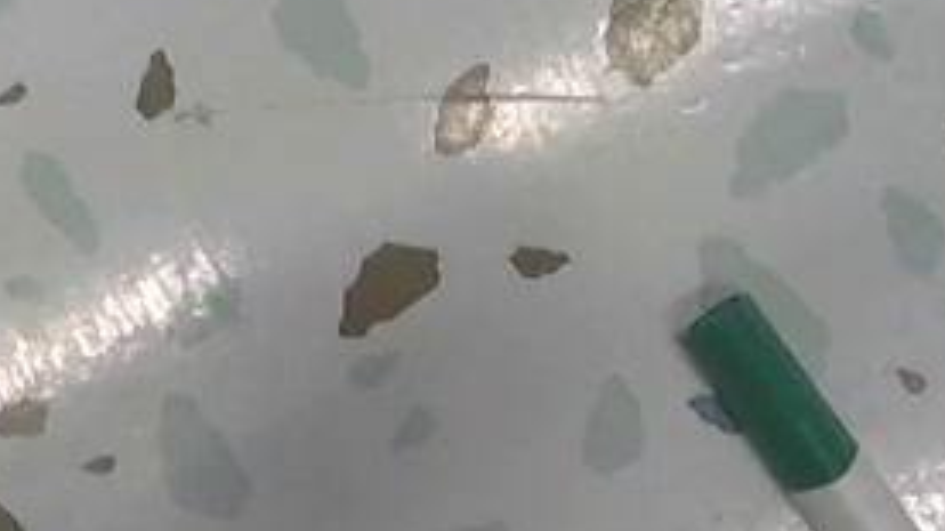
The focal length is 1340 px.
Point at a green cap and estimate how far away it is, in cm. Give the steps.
Location: (731, 344)
Endpoints: (709, 310), (830, 480)
Size in the image = √((830 − 709)² + (480 − 310)²) = 209 px
Real size ≈ 3.2 cm
Depth = focal length × real size / size in the image = 1340 × 3.2 / 209 = 20.5 cm
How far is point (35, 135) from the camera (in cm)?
21.2
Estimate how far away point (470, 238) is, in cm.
21.0
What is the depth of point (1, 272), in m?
0.216
